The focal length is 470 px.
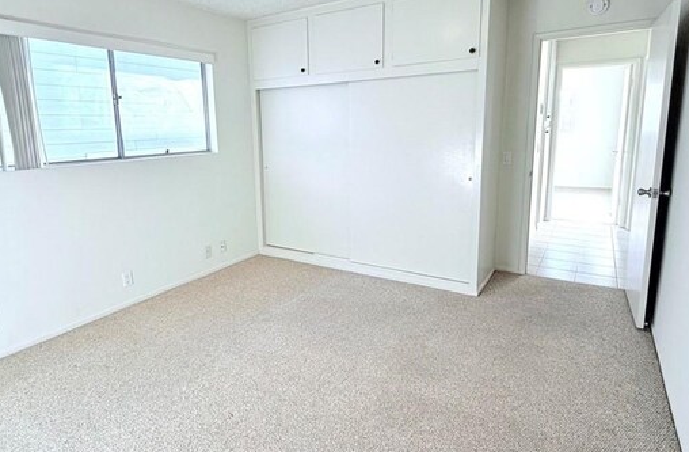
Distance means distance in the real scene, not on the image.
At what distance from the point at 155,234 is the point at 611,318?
11.6ft

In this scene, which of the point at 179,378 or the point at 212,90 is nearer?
the point at 179,378

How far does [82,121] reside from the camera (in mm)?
3244

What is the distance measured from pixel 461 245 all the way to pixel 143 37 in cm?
298

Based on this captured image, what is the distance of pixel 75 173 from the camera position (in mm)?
3166

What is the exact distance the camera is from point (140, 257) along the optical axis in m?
3.72

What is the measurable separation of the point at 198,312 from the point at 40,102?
1.78m

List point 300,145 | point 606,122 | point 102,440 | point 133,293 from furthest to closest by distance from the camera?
point 606,122 > point 300,145 > point 133,293 > point 102,440

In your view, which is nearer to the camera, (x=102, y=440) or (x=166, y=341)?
(x=102, y=440)

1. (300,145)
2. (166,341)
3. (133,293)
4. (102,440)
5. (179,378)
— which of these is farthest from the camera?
(300,145)

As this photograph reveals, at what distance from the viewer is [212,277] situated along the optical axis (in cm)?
433

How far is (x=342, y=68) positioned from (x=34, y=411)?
10.9 ft

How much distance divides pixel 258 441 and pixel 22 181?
2.22 metres

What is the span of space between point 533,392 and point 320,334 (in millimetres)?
1335

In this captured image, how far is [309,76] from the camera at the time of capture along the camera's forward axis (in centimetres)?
430

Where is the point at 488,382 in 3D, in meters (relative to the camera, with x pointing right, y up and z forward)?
(0.77, -0.84, 2.54)

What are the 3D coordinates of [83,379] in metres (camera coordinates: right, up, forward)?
(-1.49, -0.87, 2.56)

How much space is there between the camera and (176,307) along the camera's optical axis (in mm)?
3611

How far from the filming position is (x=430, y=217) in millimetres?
3962

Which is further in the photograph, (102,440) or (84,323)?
(84,323)

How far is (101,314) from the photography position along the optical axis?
3.43m

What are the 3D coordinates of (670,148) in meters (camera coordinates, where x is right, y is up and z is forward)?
(2.02, 0.48, 3.05)

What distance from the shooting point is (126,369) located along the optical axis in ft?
8.74
